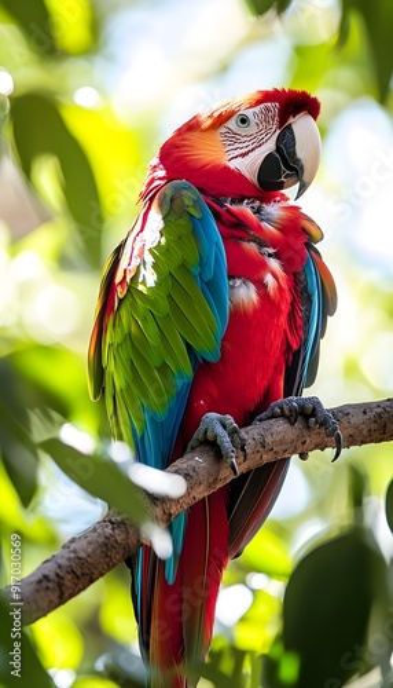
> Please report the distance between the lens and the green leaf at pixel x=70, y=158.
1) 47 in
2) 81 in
1
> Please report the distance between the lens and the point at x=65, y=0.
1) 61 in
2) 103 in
1
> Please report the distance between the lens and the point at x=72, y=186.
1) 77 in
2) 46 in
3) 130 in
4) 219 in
2
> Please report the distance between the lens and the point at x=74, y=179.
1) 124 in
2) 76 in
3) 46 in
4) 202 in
3
